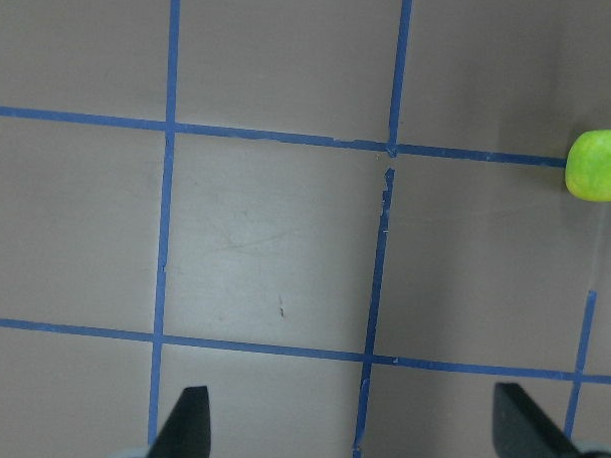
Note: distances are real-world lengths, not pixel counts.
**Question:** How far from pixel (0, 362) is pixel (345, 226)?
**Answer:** around 42 centimetres

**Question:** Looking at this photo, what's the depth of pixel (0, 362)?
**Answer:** around 54 centimetres

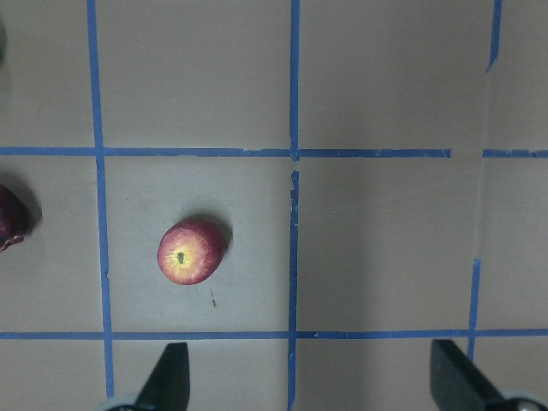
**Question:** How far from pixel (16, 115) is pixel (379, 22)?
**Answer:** around 45 centimetres

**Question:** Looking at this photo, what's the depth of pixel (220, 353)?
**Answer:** around 52 centimetres

